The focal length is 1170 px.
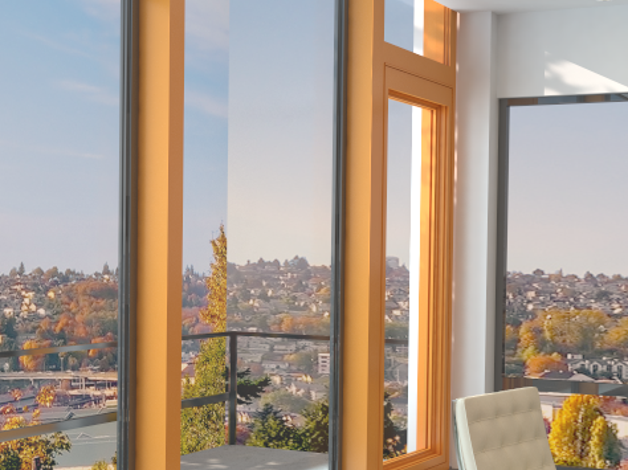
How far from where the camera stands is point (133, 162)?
5306mm

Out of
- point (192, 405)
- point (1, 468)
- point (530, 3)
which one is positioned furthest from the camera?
point (530, 3)

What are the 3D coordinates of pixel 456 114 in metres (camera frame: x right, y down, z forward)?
(0.99, -0.84, 8.17)

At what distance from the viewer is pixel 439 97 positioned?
7825 mm

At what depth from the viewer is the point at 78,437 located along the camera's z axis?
5.04m

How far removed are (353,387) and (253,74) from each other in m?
1.98

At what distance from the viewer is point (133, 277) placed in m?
5.30

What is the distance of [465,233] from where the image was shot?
8049mm

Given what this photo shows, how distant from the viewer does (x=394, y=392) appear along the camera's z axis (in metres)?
7.48

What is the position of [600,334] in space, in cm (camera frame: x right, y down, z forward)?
(193, 67, 777)

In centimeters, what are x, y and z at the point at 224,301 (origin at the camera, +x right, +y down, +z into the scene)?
(-45, 34, 598)

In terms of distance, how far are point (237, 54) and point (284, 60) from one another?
454 mm

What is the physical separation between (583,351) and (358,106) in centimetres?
234

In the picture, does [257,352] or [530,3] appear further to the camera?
[530,3]

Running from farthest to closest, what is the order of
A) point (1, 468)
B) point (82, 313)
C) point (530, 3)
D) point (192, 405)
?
1. point (530, 3)
2. point (192, 405)
3. point (82, 313)
4. point (1, 468)

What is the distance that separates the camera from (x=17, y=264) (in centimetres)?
474

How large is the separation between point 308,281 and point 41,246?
2.15 metres

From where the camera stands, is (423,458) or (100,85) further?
(423,458)

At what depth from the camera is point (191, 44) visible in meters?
5.74

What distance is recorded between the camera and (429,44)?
793cm

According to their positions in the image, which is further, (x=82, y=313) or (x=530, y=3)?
(x=530, y=3)

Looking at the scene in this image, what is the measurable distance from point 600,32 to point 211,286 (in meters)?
3.44

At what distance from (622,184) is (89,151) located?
3.98 meters
